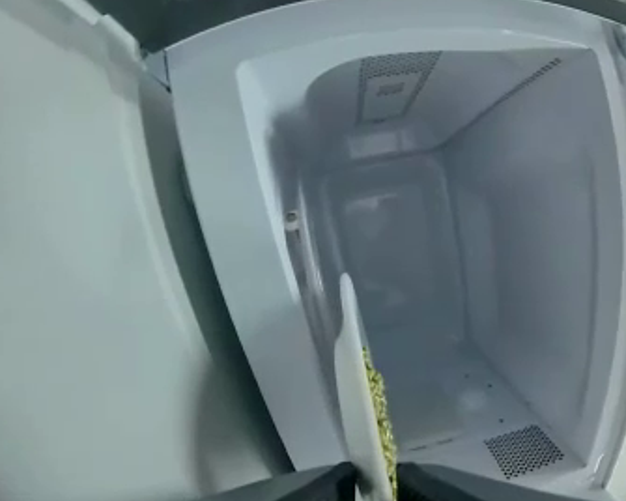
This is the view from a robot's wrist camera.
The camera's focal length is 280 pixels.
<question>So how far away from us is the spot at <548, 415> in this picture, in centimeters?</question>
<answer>16.3 centimeters</answer>
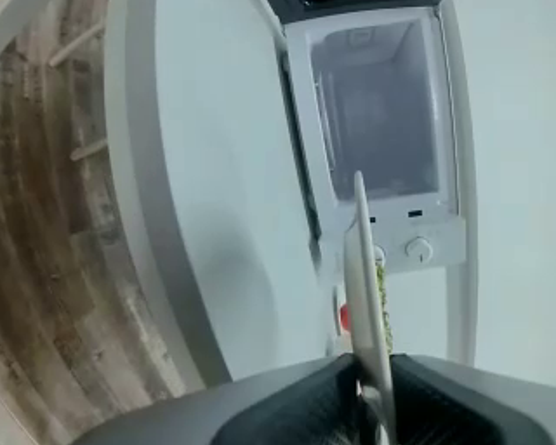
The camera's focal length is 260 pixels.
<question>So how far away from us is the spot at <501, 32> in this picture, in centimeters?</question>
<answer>87.8 centimeters</answer>
